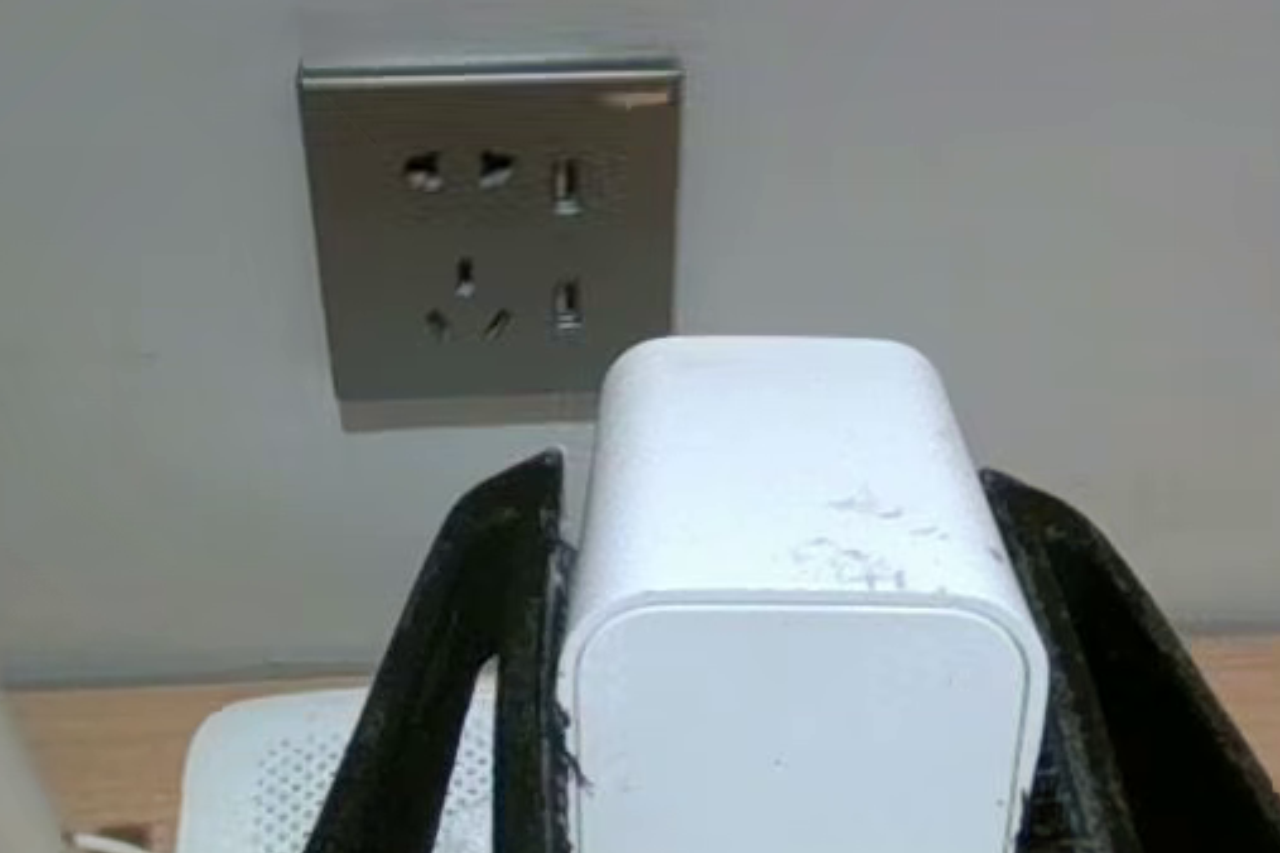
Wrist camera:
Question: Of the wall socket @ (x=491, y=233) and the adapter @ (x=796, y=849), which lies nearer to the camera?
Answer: adapter

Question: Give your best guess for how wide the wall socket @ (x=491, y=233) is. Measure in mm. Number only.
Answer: 82

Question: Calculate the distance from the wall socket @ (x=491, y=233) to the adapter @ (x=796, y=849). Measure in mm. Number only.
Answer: 301

